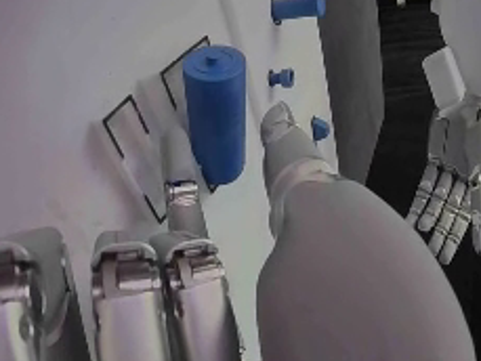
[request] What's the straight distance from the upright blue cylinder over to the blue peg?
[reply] 0.125 m
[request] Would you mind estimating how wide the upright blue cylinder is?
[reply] 0.030 m
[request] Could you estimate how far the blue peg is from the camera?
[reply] 0.207 m
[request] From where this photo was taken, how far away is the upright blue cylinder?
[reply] 0.138 m
